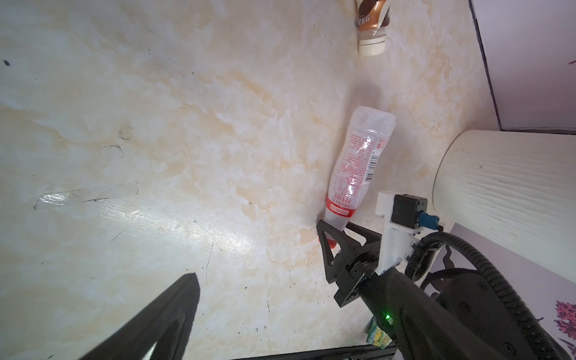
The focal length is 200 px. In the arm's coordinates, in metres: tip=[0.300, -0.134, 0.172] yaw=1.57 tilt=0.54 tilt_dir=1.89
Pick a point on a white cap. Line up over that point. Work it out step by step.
White cap: pixel (370, 48)
Spot straight below the gripper: (217, 179)
Offset right in the picture: about 0.196 m
Offset up in the picture: about 0.140 m
Picture right, in the arm's axes = (cos(yaw), sin(yaw)) = (cos(1.57), sin(1.57)) = (0.001, 1.000)
Picture up, in the arm's axes = (-sin(yaw), cos(yaw)) = (-1.000, 0.001)
Move = offset right * picture right + offset up * picture up = 0.196 * (0.001, 1.000) + 0.140 * (-1.000, 0.001) = (-0.140, 0.196) m
Goal = tip + move = (0.300, -0.134) + (-0.140, 0.196) = (0.160, 0.062) m
Distance to move = sqrt((-0.140)^2 + 0.196^2) = 0.241 m
Lined up before moving (within 0.02 m)? 0.241 >= 0.02, so no
